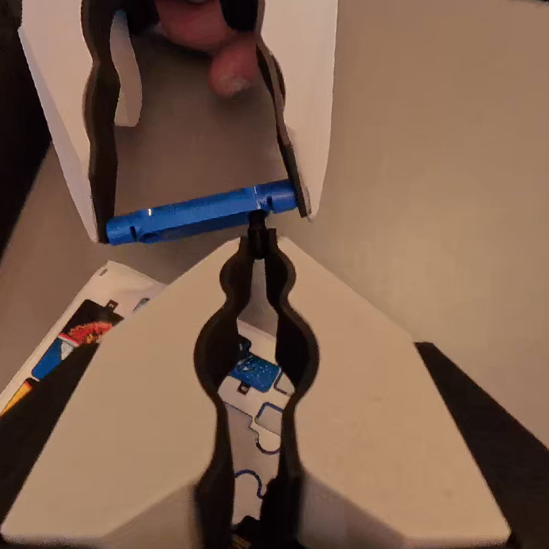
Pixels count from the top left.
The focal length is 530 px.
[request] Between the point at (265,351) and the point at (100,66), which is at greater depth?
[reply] The point at (265,351)
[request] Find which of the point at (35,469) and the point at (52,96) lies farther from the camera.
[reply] The point at (52,96)
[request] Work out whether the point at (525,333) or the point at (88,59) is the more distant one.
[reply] The point at (525,333)
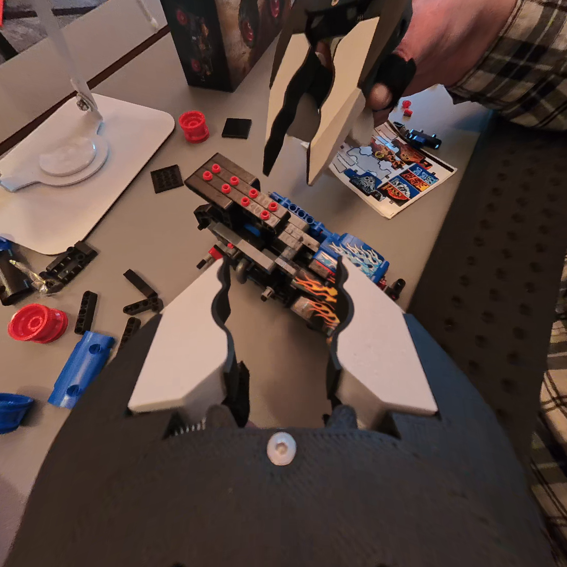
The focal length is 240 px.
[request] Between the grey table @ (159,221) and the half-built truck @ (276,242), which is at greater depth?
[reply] The grey table
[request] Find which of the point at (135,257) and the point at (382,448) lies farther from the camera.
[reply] The point at (135,257)
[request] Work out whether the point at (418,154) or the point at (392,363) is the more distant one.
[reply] The point at (418,154)
